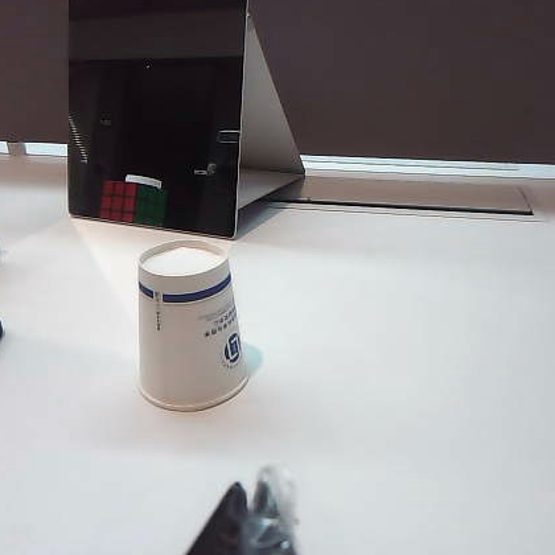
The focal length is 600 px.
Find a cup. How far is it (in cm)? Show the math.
Location: (190, 345)
Opposite edges: (193, 241), (193, 410)
Size in the image = 410 - 241 = 169 px
Physical size: about 10.4 cm
Depth = focal length * physical size / size in the image = 600 * 10.4 / 169 = 36.9 cm
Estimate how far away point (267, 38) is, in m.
0.730
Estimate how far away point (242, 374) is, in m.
0.386
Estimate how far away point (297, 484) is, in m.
0.312
